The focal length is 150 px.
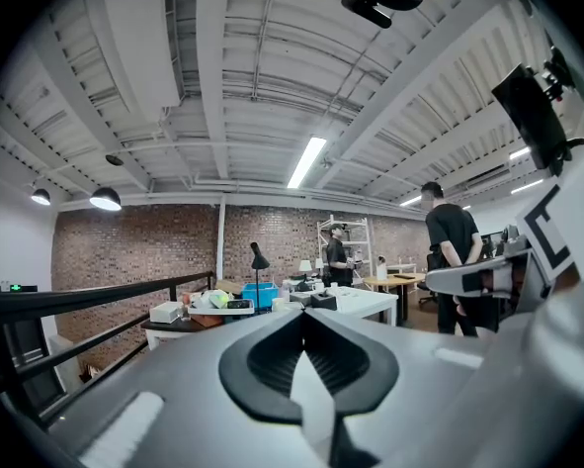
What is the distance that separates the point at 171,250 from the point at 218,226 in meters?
1.128

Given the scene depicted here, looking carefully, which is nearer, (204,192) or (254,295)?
(254,295)

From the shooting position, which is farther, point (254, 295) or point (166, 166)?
point (166, 166)

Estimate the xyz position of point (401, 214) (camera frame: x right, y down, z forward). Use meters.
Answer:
(3.771, -0.696, 4.424)

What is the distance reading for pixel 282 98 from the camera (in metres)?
1.461

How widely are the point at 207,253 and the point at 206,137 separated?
2.098 meters

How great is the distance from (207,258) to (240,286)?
1.971 meters

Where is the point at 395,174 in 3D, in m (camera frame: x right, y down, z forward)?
(2.311, -1.344, 2.810)

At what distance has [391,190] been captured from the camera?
3.799 meters

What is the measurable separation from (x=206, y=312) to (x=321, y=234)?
10.014 feet

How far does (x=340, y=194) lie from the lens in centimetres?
331.9

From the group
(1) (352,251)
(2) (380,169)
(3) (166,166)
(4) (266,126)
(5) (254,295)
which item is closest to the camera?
(5) (254,295)

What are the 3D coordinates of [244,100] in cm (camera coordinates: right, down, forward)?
(-58.9, -162.0, 142.9)

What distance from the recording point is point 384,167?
112.23 inches

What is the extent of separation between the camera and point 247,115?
1673mm

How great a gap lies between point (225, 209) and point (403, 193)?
506.6 cm

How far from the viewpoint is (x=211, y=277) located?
267.4cm

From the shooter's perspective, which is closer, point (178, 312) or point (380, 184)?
point (178, 312)

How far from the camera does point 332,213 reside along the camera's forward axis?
3739mm

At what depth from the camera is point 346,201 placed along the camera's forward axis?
12.153 ft

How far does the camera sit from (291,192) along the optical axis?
10.201 feet

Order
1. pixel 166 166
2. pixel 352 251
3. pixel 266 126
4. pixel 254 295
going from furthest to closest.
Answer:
pixel 352 251 → pixel 166 166 → pixel 266 126 → pixel 254 295

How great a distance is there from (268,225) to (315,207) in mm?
1237
